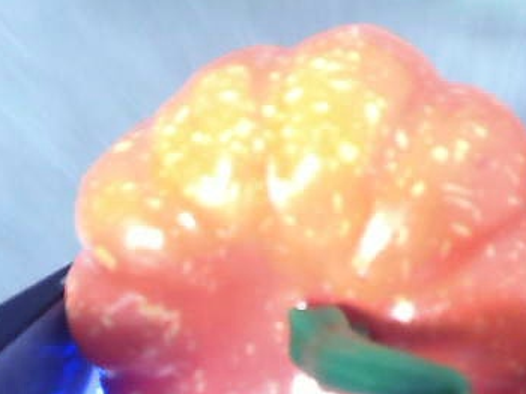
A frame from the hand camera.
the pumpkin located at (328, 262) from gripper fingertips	45 mm
